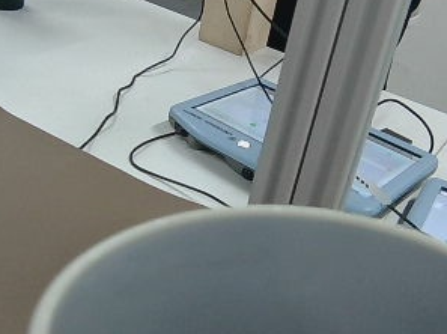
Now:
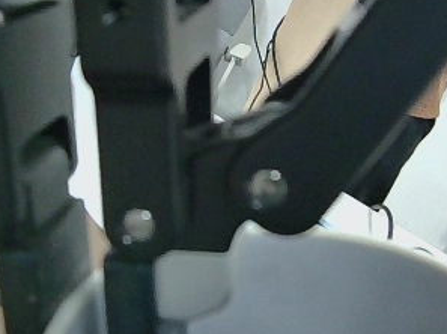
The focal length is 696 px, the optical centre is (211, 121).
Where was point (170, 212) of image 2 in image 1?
out of view
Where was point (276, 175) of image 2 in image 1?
out of view
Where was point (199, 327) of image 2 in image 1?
out of view
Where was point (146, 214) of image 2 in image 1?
out of view
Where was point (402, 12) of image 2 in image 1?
out of view
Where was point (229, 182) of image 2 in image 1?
out of view
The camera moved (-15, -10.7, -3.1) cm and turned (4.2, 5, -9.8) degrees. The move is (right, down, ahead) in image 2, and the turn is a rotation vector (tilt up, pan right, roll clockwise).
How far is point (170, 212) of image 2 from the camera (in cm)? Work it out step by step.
Same point in image 1: out of view, so can't triangulate
Estimated depth: about 8.9 cm
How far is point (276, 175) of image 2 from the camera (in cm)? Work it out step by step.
Same point in image 1: out of view, so can't triangulate
Estimated depth: about 8.4 cm
